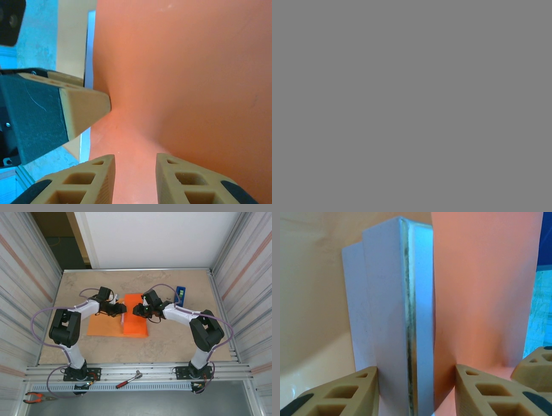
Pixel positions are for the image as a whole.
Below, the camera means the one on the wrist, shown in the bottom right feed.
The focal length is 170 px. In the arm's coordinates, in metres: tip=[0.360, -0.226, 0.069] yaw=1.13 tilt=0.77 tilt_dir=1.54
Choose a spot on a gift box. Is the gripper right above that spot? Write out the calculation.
Gift box: at (390, 318)
Where the gripper would land: (415, 373)
Offset right in the image ~ -0.020 m
Offset up in the image ~ 0.036 m
Image right, in the arm's axes = (cos(yaw), sin(yaw)) = (cos(1.13), sin(1.13)) = (0.427, 0.904)
Image up, in the arm's axes = (-sin(yaw), cos(yaw)) = (-0.904, 0.427)
Move = offset right * image right + offset up * image up = -0.020 * (0.427, 0.904) + 0.036 * (-0.904, 0.427) = (-0.041, -0.003) m
Goal = tip + move = (0.360, -0.226) + (-0.041, -0.003) = (0.319, -0.229) m
Length of the move = sqrt((-0.041)**2 + (-0.003)**2) = 0.041 m
Lined up (within 0.02 m)? 0.041 >= 0.02, so no
